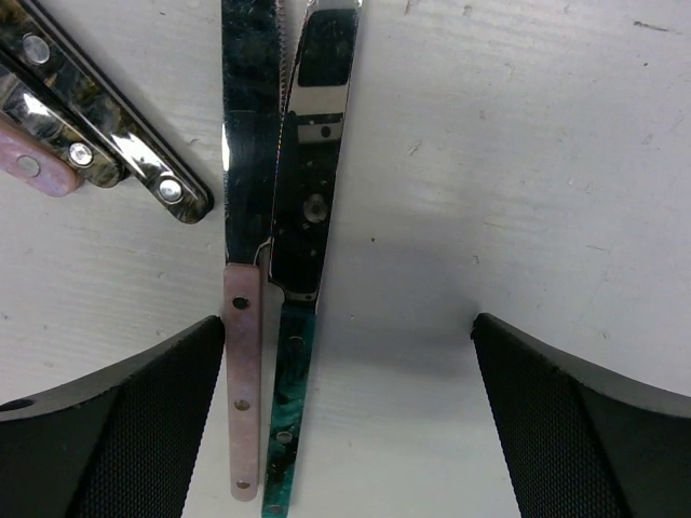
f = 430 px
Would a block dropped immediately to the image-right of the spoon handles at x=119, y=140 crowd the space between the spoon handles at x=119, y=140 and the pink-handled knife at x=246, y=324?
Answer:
Yes.
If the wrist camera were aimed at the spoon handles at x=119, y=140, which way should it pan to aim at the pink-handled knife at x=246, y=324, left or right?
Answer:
Right.
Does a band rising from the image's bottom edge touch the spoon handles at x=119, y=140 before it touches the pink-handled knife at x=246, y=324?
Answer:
No.
